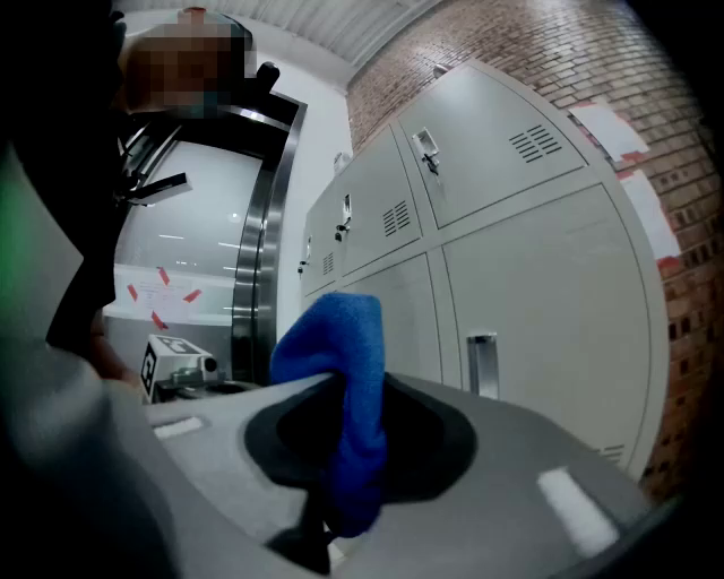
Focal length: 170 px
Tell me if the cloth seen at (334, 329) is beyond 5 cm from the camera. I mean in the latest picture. yes
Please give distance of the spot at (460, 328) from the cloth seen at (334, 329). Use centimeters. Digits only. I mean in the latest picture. 21.1
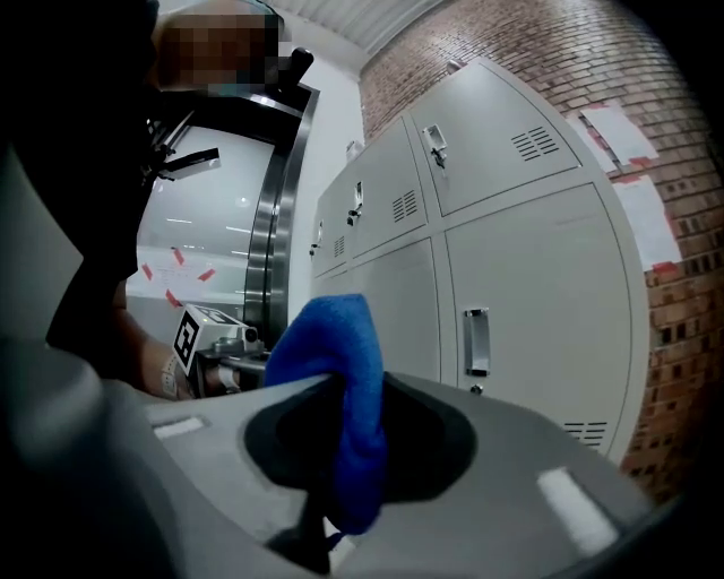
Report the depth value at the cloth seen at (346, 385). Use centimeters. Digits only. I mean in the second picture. 9.2
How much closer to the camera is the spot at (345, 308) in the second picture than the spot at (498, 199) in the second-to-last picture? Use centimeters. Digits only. 9.8
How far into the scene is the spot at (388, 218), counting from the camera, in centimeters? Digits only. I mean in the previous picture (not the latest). 36.7
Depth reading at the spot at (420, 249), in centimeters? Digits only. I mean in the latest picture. 33.4
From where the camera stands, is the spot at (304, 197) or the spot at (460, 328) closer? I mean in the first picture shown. spot at (460, 328)
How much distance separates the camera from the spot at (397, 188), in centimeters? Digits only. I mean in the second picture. 39.5
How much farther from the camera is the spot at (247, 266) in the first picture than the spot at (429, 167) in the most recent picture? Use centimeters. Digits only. 44.1
